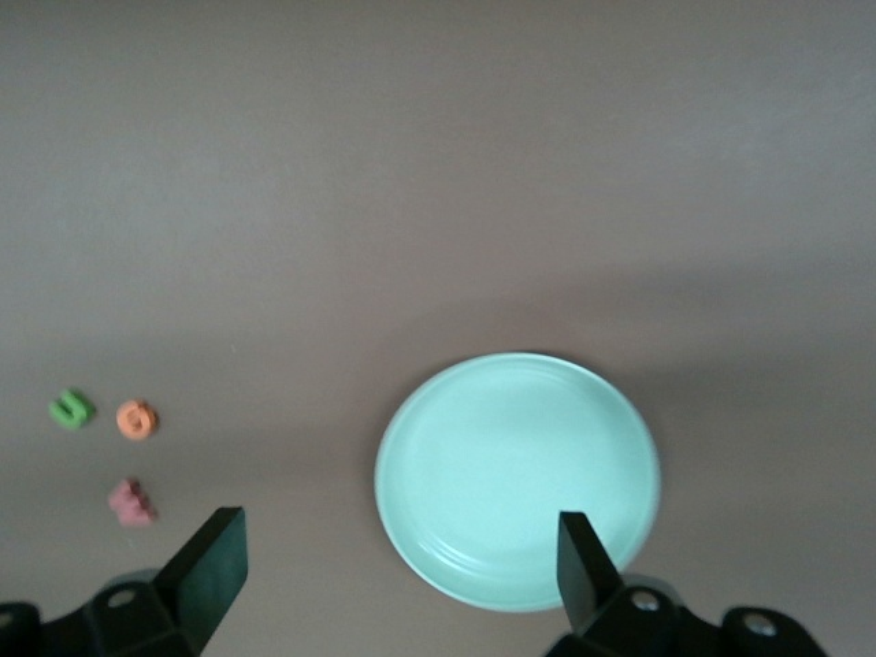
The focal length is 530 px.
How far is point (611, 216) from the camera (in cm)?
36.1
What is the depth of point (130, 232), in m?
0.37
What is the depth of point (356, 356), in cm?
38.6
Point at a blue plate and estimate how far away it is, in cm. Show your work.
Location: (509, 441)
Edges: (398, 549), (634, 409)
Apparent size = √((634 − 398)² + (549 − 409)²) = 274 px
True size ≈ 19.8 cm
Distance from the camera = focal length × true size ÷ apparent size = 530 × 19.8 ÷ 274 = 38.3 cm
